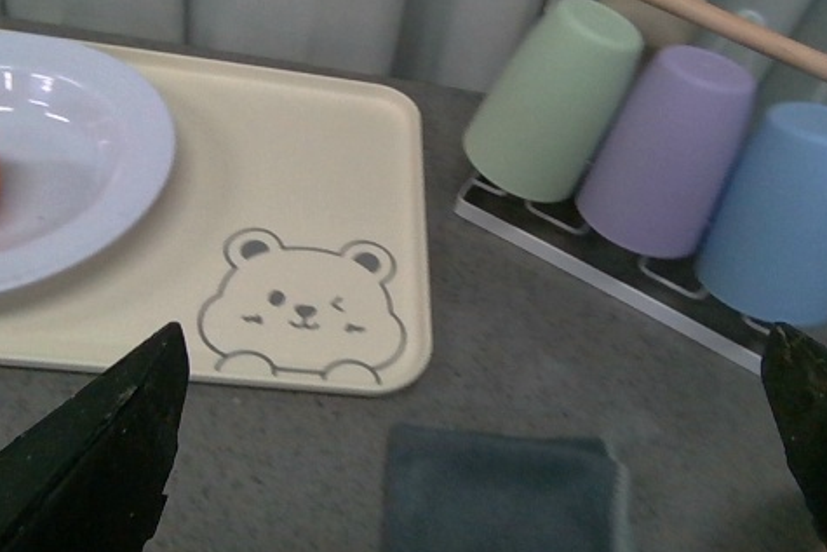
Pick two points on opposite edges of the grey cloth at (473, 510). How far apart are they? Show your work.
Actual span: about 11.7 cm
Edges: (385, 510), (627, 510)
Span in pixels = 627 - 385 = 242 px
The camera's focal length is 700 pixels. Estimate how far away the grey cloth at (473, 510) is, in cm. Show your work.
Depth = focal length * actual span / span in pixels = 700 * 11.7 / 242 = 33.8 cm
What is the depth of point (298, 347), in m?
0.38
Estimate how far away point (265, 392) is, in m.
0.36
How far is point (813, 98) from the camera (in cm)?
39.3
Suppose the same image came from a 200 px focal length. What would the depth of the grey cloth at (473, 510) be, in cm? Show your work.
Depth = focal length * actual span / span in pixels = 200 * 11.7 / 242 = 9.7 cm
